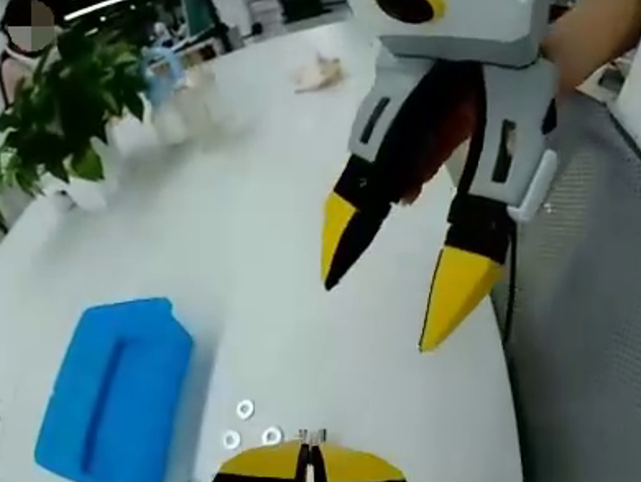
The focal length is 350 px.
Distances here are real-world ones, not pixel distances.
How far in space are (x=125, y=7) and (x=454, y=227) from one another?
694.7cm

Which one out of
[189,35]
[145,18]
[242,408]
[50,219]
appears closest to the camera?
[242,408]

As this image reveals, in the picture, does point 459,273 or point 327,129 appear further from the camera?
point 327,129

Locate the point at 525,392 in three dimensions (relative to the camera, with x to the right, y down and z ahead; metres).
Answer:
(0.150, 0.106, 0.204)

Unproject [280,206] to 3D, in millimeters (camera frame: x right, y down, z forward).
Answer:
(-47, -41, 409)

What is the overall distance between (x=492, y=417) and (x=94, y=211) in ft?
2.309

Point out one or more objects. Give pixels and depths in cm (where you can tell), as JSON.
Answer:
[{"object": "washers", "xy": [247, 410], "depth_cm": 23.8}, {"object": "tweezers", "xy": [306, 435]}, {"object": "container", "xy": [115, 397], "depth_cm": 26.7}]

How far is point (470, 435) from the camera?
0.610 feet

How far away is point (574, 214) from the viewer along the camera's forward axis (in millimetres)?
200

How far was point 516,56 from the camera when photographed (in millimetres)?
105

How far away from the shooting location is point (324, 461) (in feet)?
0.294

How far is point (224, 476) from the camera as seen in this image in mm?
71

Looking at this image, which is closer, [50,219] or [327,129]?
[327,129]

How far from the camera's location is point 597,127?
181 millimetres

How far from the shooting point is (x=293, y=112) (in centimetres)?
61.6

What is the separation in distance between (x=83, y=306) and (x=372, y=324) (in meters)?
0.378

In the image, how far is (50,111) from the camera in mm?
392

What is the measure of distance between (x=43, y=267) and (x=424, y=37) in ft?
2.256
